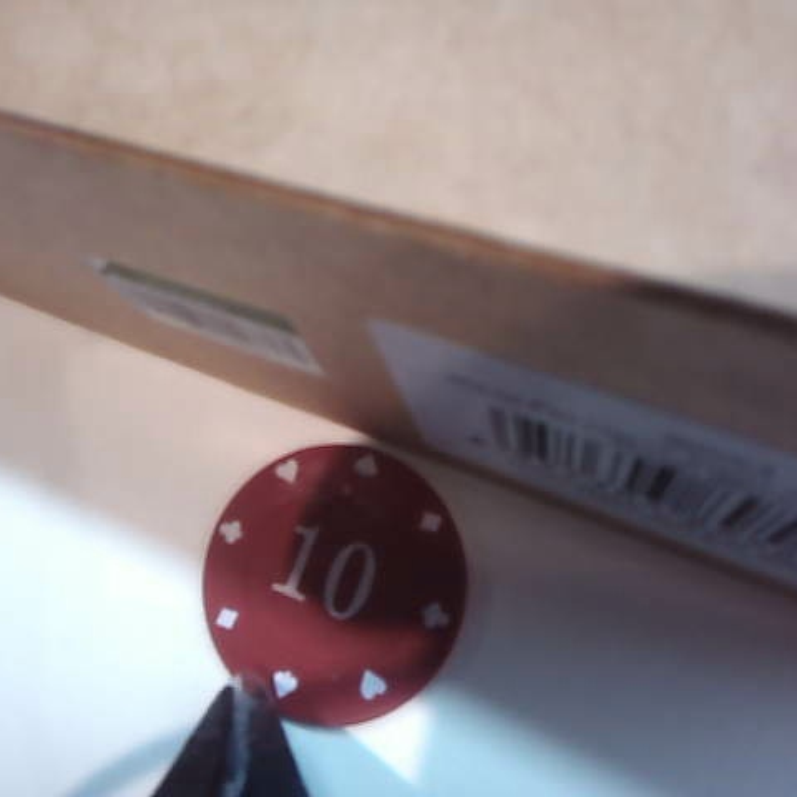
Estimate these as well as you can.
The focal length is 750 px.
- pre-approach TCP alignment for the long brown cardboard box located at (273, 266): 5 mm right, 57 mm up.
